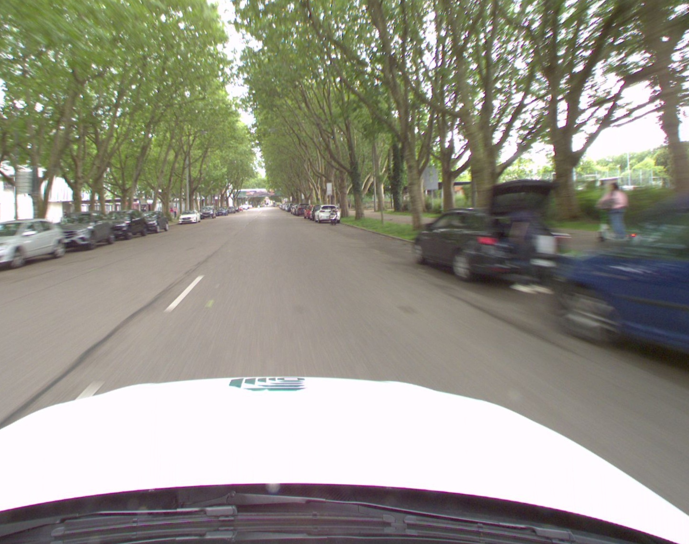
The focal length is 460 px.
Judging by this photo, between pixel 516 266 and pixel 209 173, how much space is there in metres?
73.0

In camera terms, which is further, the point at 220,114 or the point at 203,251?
the point at 220,114

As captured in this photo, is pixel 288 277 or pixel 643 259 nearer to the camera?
pixel 643 259

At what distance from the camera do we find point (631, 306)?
5312 mm

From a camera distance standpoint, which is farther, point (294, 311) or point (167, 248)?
point (167, 248)

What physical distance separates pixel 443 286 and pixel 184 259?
7.22 m

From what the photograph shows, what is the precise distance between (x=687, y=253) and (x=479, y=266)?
14.6 feet

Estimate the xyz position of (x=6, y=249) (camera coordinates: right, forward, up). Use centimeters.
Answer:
(-963, 1178, 54)

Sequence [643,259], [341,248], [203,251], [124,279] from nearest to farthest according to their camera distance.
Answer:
[643,259], [124,279], [203,251], [341,248]

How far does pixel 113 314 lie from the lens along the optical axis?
20.5ft

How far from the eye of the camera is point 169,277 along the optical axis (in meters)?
9.48

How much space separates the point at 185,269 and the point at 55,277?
9.75ft

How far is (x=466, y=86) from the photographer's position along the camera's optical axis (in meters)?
15.6

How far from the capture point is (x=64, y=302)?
7.12 m

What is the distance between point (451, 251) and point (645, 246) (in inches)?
198

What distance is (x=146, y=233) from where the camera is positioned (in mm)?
25986

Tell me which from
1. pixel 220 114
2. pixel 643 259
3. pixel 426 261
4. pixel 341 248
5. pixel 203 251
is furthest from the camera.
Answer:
pixel 220 114

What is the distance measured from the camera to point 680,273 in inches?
189

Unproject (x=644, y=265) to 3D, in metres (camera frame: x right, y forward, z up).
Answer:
(2.80, 5.11, 0.11)

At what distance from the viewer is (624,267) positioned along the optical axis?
535 cm

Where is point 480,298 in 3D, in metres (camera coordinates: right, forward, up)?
(2.04, 7.99, -0.36)

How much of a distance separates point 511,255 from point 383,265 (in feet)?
11.4

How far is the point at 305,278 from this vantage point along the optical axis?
9.49 meters
